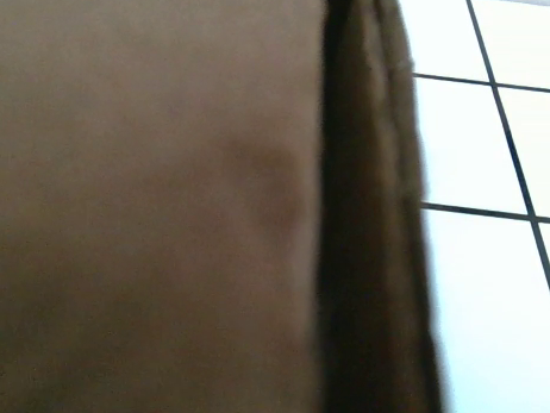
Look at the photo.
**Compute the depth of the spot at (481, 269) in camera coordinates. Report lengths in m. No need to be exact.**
0.21

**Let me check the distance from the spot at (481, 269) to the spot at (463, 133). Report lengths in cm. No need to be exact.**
9

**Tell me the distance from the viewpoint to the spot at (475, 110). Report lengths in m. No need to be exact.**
0.28

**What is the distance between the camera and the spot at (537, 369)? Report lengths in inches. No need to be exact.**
7

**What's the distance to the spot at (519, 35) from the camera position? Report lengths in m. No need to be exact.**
0.33

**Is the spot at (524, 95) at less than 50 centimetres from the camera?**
yes

